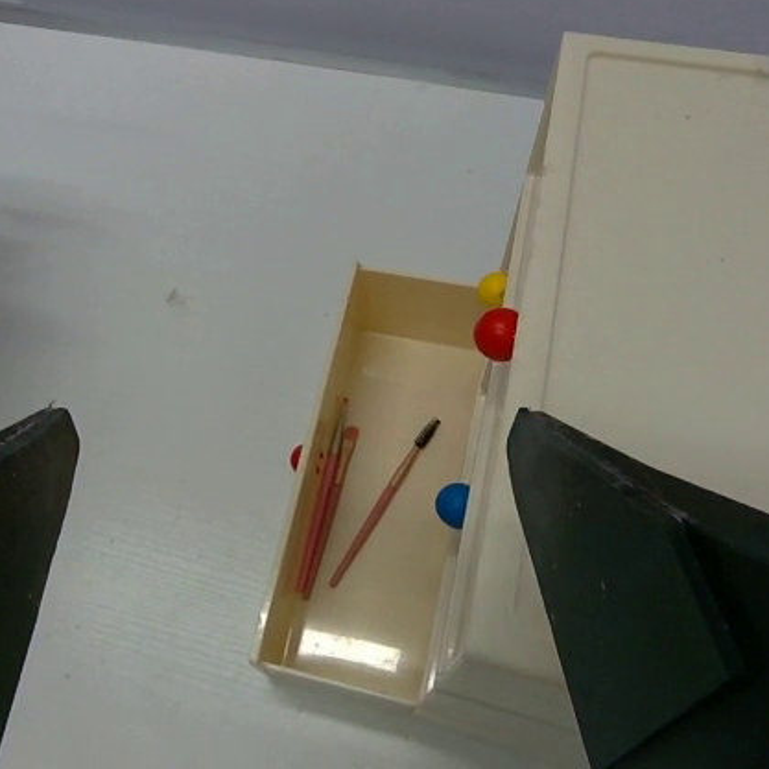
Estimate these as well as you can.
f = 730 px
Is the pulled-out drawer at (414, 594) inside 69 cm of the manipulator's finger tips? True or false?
True

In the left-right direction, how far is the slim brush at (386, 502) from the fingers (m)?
The left/right gap between the gripper fingers and the slim brush at (386, 502) measures 0.057 m right.

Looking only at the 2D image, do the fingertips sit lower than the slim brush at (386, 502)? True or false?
False.

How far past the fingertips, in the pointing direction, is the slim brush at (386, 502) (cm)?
In the gripper's forward direction, the gap from the tips to the slim brush at (386, 502) measures 11.9 cm.

